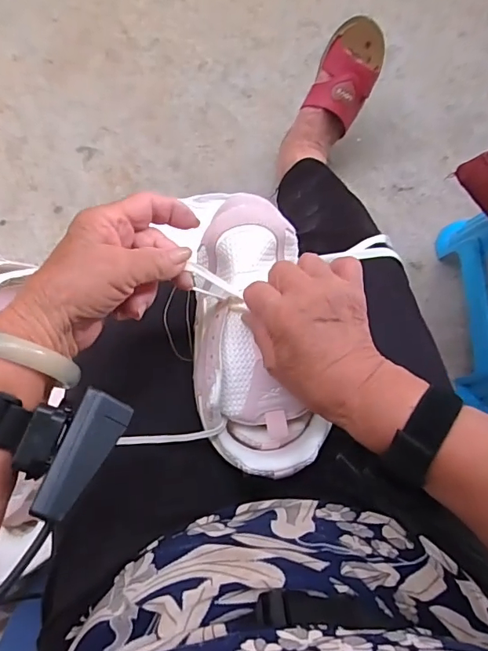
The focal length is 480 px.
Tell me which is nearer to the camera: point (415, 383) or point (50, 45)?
point (415, 383)

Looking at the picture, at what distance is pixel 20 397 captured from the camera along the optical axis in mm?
252

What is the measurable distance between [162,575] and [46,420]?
0.134m

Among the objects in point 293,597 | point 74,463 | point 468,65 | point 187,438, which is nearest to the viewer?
point 74,463

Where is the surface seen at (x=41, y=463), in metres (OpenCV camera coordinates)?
(-0.103, 0.070, 0.241)

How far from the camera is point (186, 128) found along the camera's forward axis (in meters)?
0.825

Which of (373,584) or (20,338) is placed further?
(373,584)

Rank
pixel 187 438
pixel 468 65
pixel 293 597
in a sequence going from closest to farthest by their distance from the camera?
1. pixel 293 597
2. pixel 187 438
3. pixel 468 65

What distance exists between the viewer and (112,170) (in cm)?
82.1

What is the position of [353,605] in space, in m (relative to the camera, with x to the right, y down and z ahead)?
(0.062, 0.159, 0.269)

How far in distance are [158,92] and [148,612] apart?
81.1 cm

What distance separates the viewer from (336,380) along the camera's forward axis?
0.296 meters

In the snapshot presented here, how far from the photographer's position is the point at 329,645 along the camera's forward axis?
215 mm

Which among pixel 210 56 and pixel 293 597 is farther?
pixel 210 56

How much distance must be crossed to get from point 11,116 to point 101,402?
0.776 metres

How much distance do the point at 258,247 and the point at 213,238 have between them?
0.131 feet

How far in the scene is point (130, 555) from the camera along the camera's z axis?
0.341 m

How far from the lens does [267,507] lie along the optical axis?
1.123 ft

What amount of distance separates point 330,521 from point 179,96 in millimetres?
759

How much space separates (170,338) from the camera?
0.389m

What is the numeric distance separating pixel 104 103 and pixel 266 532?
78.6 centimetres

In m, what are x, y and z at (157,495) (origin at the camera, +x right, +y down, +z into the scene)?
(-0.064, 0.126, 0.353)

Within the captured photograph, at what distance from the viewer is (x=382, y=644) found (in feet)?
0.717
